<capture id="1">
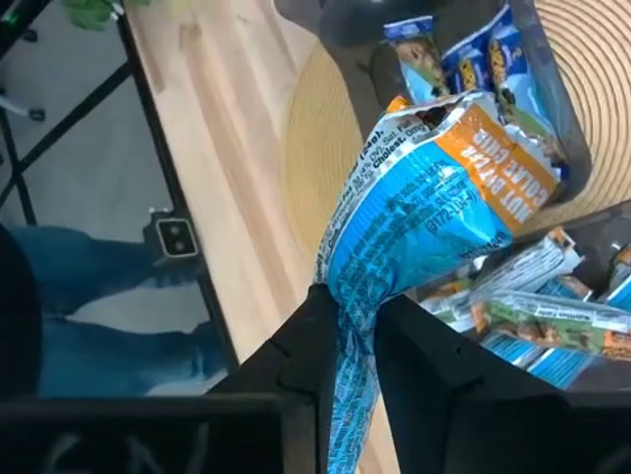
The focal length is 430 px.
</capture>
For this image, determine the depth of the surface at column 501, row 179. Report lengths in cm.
8.2
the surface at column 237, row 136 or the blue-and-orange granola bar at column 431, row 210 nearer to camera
blue-and-orange granola bar at column 431, row 210
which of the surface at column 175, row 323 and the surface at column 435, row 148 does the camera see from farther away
surface at column 175, row 323
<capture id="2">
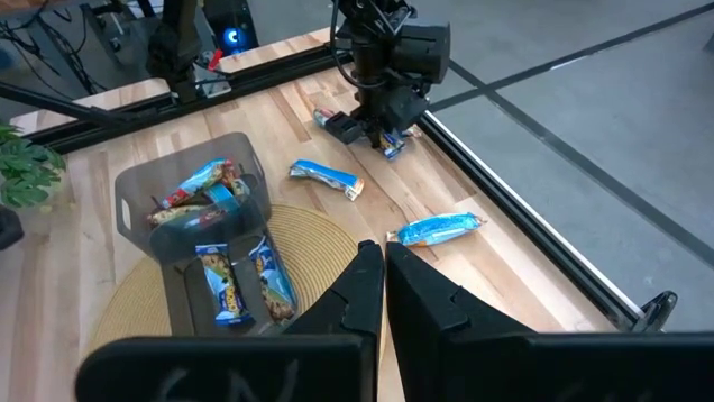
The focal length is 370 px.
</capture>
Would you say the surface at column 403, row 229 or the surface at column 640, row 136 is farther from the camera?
surface at column 640, row 136
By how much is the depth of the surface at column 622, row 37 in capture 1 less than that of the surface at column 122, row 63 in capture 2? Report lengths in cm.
203.7
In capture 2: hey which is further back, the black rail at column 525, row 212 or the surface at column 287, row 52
surface at column 287, row 52
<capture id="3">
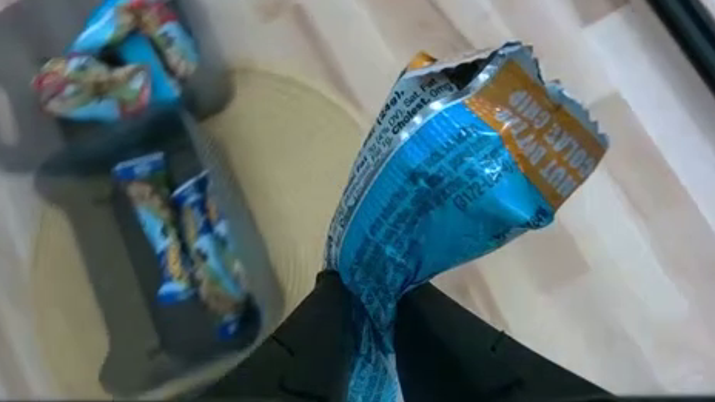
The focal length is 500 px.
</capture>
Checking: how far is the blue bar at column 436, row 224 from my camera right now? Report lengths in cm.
8.8
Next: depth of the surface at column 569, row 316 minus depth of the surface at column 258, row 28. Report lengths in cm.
-6.2
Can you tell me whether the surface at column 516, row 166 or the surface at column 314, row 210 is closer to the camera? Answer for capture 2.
surface at column 314, row 210
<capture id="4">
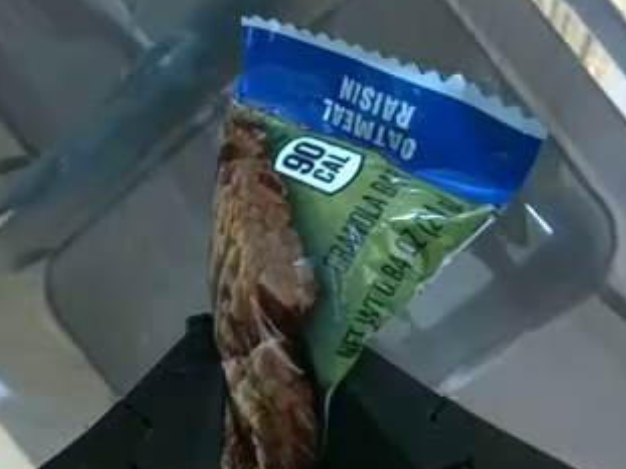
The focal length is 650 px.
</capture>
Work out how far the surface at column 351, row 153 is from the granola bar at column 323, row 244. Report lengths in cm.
1.2
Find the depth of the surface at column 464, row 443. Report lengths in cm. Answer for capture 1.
5.8
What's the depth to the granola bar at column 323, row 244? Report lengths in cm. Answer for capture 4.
8.3
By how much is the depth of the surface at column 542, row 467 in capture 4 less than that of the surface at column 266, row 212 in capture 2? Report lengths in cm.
47.6
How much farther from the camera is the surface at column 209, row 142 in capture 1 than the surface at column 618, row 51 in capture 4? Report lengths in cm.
27.9
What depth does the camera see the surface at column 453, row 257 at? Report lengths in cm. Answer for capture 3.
9.1
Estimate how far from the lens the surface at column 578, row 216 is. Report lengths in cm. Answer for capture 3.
39.1
